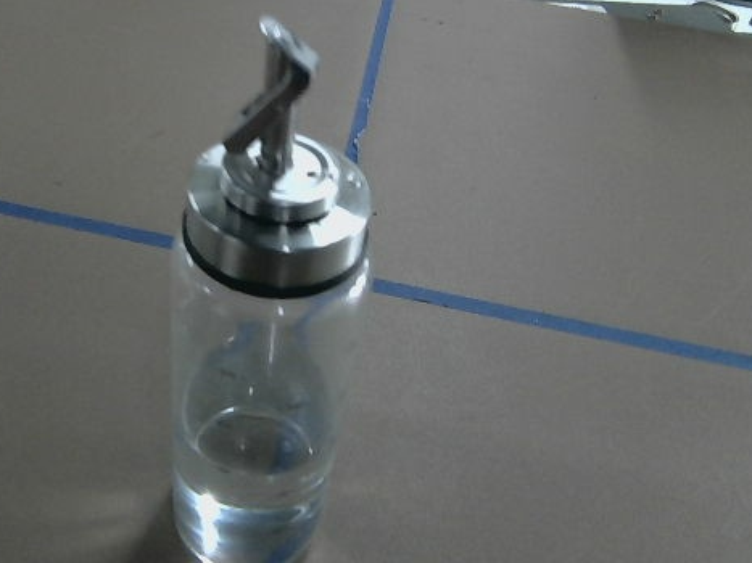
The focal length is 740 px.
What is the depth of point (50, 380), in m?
0.340
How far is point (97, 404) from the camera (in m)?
0.333
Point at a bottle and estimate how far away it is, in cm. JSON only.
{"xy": [269, 258], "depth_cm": 19.2}
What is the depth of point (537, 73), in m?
0.603
